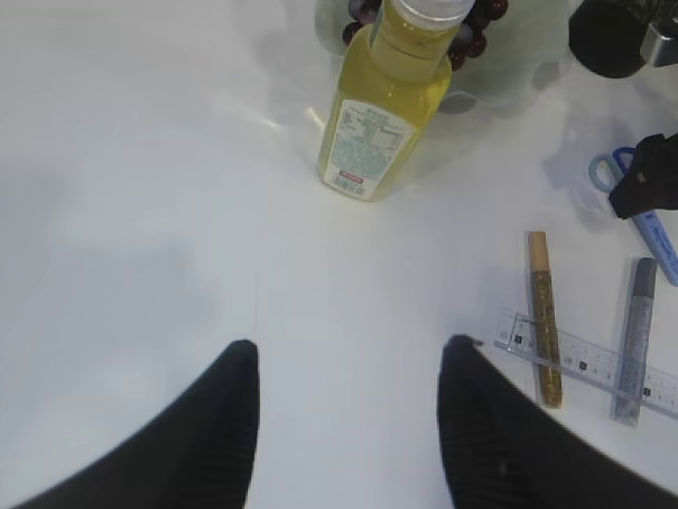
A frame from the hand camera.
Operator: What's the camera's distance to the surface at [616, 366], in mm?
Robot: 412
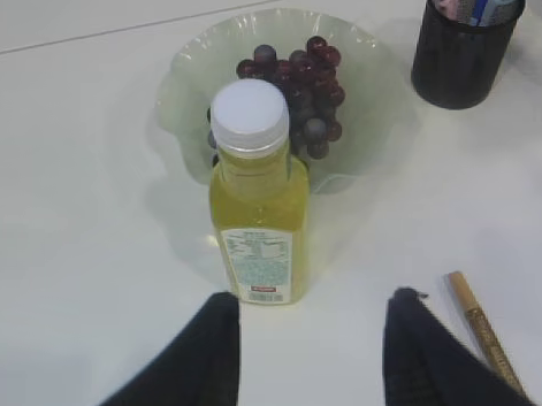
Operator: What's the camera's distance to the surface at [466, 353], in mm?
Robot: 92
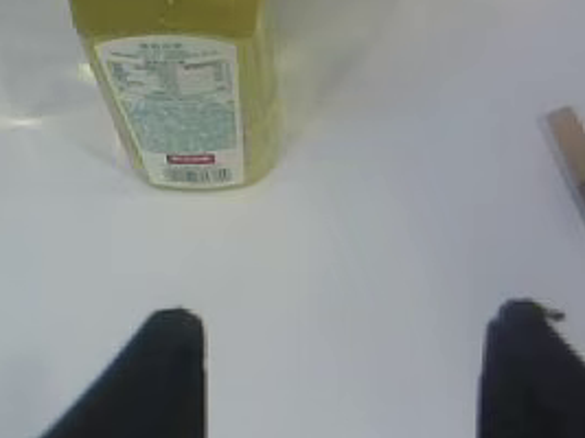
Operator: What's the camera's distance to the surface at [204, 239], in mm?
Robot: 430
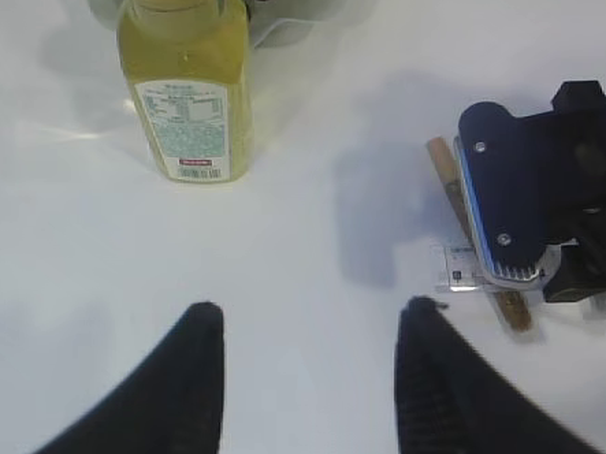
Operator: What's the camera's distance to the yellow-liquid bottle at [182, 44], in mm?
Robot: 294
